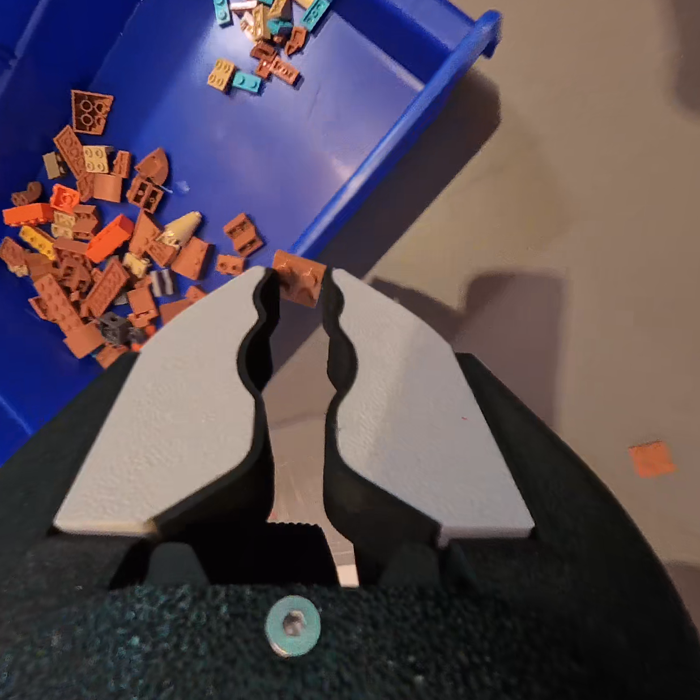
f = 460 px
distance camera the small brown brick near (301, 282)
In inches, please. Around 5.4 in
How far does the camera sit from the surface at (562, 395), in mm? Around 258 mm
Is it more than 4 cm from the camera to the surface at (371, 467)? Yes
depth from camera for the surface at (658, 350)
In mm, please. Around 245 mm
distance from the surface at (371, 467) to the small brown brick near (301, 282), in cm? Around 7.7 cm
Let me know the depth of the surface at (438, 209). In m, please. Around 0.248 m
